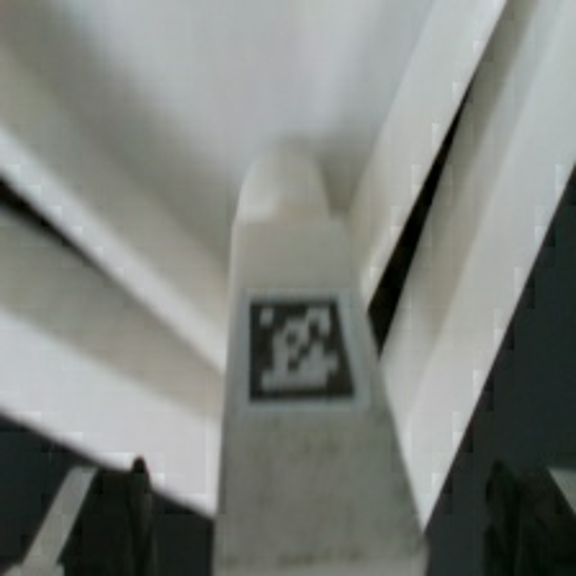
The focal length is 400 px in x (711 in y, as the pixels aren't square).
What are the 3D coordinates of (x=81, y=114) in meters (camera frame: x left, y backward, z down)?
(0.070, -0.135, -0.032)

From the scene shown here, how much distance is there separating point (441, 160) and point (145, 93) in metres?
0.101

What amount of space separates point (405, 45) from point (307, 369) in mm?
84

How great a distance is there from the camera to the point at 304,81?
13.5 centimetres

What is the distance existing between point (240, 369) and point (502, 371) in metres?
0.136

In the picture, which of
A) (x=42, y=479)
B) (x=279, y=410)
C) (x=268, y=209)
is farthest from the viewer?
(x=42, y=479)

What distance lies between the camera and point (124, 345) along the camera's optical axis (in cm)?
13.7

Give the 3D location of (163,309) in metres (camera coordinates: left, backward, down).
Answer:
(0.040, -0.127, 0.005)

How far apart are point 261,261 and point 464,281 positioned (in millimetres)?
66

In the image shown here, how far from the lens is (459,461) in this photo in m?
0.182

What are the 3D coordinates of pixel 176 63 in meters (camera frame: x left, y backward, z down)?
(0.038, -0.132, -0.040)

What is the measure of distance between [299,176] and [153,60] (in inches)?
2.04

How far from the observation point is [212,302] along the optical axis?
136mm

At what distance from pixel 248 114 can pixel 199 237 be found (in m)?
0.032

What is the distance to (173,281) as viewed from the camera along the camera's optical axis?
0.128 meters

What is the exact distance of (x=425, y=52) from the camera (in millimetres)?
129

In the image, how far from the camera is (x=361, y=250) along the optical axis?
0.132 m

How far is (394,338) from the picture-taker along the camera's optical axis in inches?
6.05

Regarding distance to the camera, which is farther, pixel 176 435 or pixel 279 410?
pixel 176 435

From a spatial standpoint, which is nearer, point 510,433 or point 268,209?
point 268,209

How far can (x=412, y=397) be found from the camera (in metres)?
0.137

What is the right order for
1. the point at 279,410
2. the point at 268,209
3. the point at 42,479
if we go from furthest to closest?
the point at 42,479 > the point at 268,209 > the point at 279,410

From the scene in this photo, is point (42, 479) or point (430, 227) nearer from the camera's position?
point (430, 227)
